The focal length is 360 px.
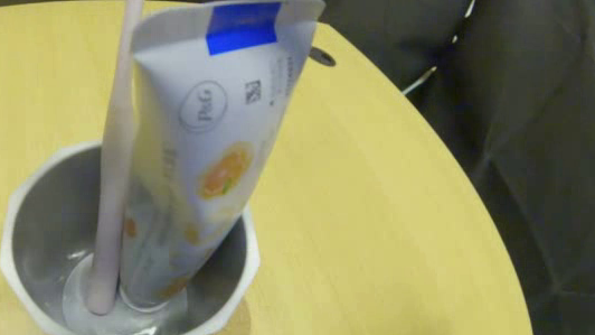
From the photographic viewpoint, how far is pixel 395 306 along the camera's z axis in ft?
1.02

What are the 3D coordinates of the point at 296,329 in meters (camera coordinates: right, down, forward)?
(0.009, 0.131, 0.243)

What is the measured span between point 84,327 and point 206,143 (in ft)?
0.35

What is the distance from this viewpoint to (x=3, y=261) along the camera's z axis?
69mm

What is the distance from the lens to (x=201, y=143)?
0.222ft

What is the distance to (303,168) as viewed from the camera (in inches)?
14.02

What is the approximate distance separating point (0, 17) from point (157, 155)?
460 mm

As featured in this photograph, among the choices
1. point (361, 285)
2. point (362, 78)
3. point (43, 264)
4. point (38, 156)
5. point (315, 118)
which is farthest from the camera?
point (362, 78)

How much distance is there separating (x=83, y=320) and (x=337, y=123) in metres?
0.38

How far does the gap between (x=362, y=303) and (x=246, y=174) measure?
255 millimetres

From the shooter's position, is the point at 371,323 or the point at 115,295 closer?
the point at 115,295

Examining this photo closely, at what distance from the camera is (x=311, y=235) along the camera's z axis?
30.7 cm

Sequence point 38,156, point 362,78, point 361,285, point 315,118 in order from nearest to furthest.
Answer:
point 38,156, point 361,285, point 315,118, point 362,78

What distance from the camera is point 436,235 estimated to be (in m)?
0.41

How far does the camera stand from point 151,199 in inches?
3.42

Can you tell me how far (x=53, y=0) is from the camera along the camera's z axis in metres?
0.38

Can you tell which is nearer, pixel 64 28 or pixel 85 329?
pixel 85 329

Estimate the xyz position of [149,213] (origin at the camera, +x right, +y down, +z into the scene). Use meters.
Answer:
(-0.041, 0.014, 0.092)

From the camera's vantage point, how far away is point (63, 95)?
0.878ft

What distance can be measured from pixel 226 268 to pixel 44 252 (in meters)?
0.07

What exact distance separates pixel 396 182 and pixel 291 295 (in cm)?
22.9

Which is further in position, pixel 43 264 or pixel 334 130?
pixel 334 130

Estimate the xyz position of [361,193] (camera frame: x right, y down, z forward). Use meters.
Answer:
(0.070, 0.028, 0.381)
